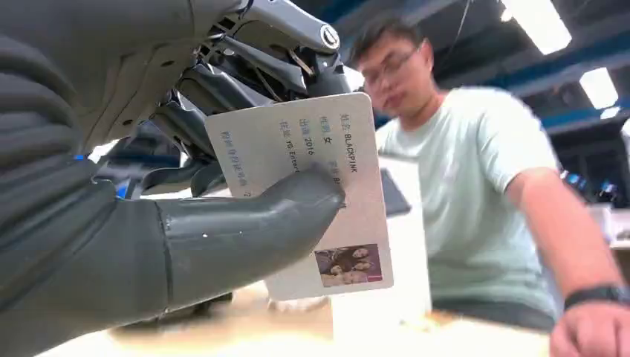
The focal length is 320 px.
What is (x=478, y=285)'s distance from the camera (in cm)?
71.1

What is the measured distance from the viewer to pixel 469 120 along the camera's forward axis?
2.276 feet

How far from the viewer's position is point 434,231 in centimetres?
75.1

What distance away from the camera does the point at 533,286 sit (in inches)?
26.44

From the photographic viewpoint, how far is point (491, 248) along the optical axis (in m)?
0.703

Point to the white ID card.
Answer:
[361, 201]

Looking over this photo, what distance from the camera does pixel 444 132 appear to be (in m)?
0.725

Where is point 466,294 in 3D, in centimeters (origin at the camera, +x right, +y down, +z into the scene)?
(34.0, 25.4, 71.9)

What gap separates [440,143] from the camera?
73.1 centimetres

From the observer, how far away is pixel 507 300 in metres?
0.677

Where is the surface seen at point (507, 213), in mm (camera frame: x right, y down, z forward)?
(411, 69, 685)

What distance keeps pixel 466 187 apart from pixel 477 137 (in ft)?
0.352

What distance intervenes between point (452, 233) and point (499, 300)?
0.165 m
